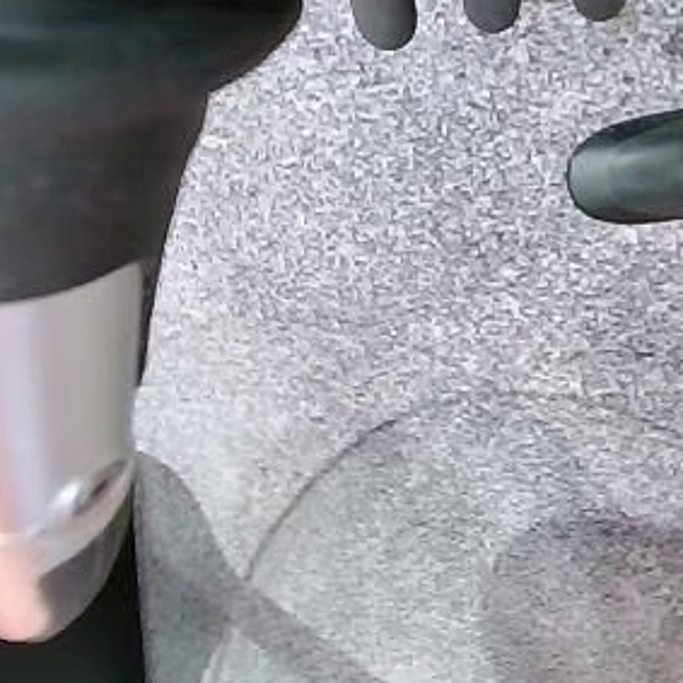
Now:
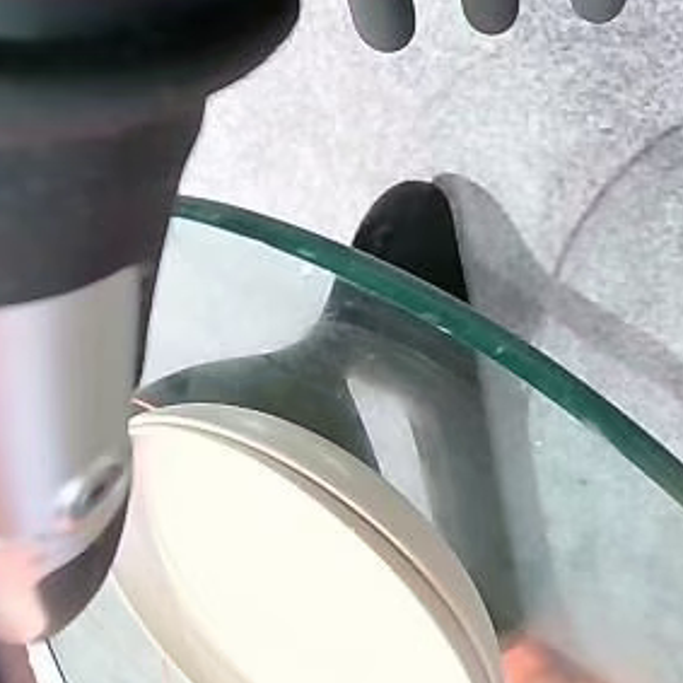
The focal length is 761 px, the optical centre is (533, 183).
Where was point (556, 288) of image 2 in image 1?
[246, 594]
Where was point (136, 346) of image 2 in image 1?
on the gripper
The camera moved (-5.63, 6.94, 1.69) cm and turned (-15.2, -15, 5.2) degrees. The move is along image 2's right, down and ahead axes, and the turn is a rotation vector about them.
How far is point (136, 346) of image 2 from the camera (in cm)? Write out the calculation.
Match in image 1: it moves with the camera, so can't triangulate
Estimated depth ≈ 6.6 cm
